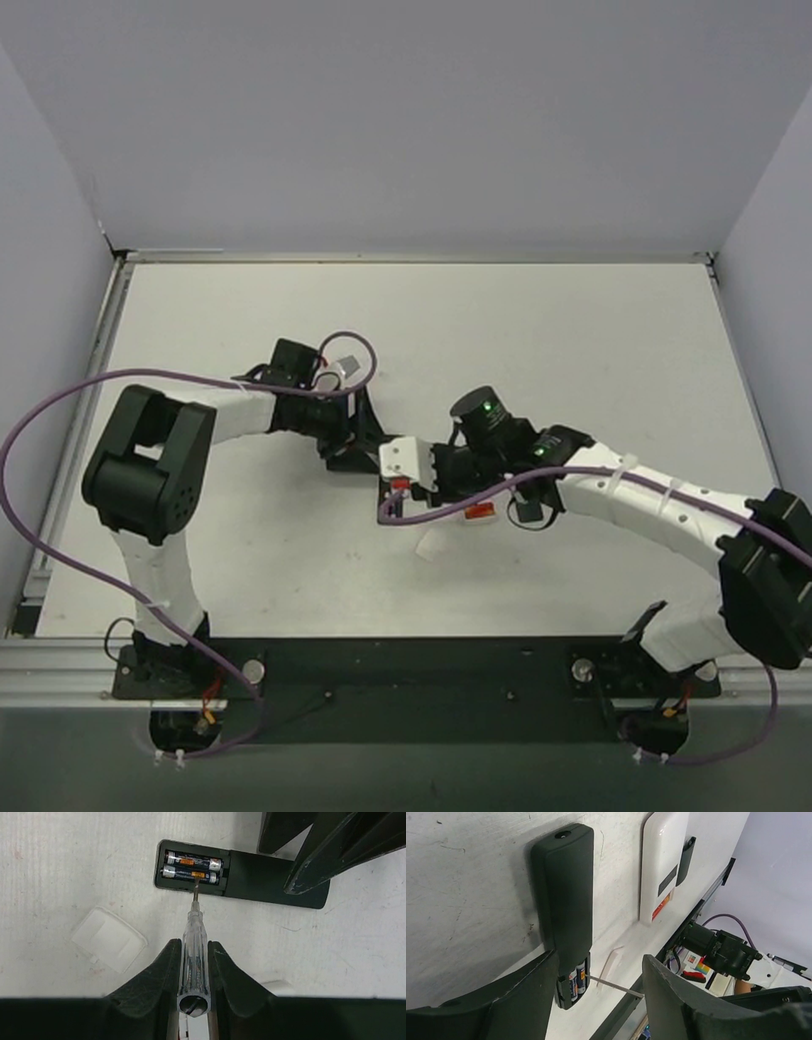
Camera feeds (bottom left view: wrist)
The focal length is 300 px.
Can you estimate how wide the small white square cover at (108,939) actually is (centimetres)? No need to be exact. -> 3 centimetres.
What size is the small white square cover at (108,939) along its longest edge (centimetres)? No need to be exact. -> 5 centimetres.
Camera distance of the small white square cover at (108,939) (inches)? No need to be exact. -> 9 inches.
